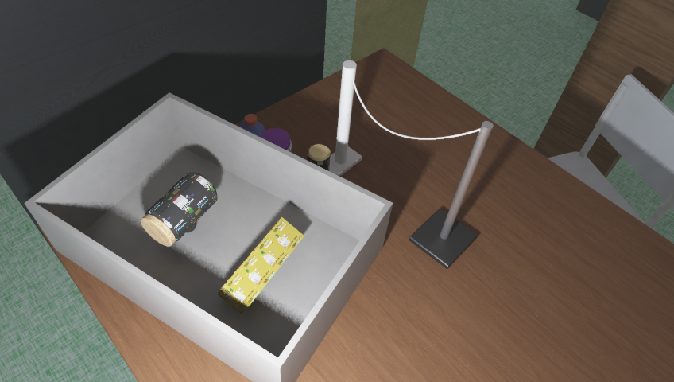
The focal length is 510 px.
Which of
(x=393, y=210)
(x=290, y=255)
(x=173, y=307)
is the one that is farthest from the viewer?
(x=393, y=210)

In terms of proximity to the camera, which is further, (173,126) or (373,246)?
(173,126)

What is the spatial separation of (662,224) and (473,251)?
5.871 feet

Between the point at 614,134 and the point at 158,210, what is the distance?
1648 mm

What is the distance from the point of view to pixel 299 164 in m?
1.099

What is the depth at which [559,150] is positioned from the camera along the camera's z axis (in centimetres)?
233.9

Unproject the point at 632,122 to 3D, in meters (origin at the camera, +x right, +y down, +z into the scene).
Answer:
(1.044, -0.243, 1.794)

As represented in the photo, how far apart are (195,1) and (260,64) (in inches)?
14.40

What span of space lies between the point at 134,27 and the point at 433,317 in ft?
3.459

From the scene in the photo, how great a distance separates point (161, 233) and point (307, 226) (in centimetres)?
32.7

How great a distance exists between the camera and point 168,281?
1.078 metres

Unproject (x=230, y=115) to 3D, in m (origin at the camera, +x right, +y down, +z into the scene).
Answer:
(-0.381, -0.268, 1.807)

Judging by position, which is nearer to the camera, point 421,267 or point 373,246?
point 373,246

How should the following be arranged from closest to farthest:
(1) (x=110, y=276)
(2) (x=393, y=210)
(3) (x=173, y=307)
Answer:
(3) (x=173, y=307) → (1) (x=110, y=276) → (2) (x=393, y=210)

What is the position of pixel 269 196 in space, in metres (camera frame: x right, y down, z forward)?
(-0.164, 0.013, 1.239)

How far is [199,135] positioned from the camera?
4.076ft

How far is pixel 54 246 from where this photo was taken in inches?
42.98

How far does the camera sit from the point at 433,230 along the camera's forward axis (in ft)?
3.902

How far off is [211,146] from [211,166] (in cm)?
6.3

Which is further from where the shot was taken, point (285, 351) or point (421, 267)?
point (421, 267)

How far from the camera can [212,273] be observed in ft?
3.596

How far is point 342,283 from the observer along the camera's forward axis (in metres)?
0.944

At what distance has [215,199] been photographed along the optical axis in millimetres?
1120
